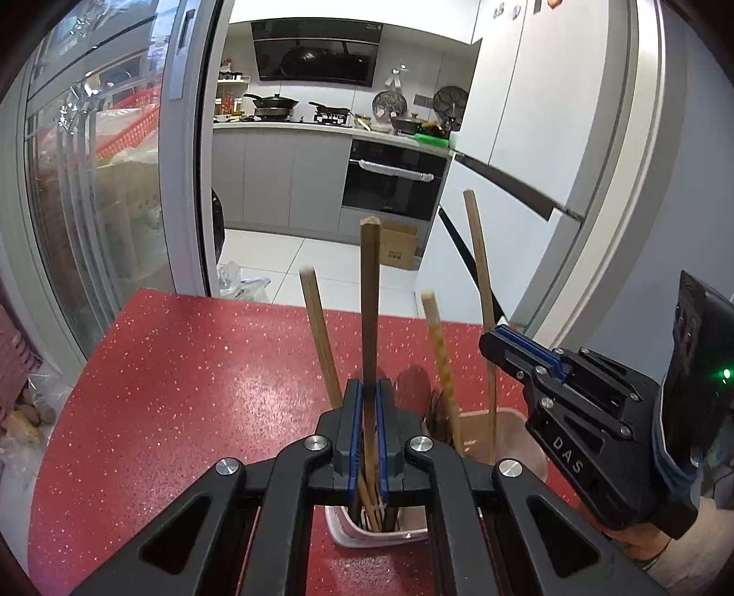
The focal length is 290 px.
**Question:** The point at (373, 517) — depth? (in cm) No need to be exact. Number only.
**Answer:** 18

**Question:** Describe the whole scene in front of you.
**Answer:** A red speckled table stands in the foreground, with a pale container of chopsticks and other utensils on it, and black gripper jaws are around one of the sticks. Another black gripper device is held by a hand on the right. Behind the table, an open sliding glass door leads to a kitchen with grey cabinets, a stove, pans and a cardboard box on the white tiled floor.

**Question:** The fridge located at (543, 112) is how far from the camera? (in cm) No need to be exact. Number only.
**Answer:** 47

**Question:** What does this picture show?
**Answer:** It shows a black gripper around a chopstick in a pale utensil container on a red speckled table, with a kitchen in the background.

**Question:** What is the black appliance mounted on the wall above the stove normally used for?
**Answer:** Drawing away cooking smoke and fumes

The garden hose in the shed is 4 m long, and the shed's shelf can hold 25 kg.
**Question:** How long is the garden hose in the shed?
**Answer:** 4 m

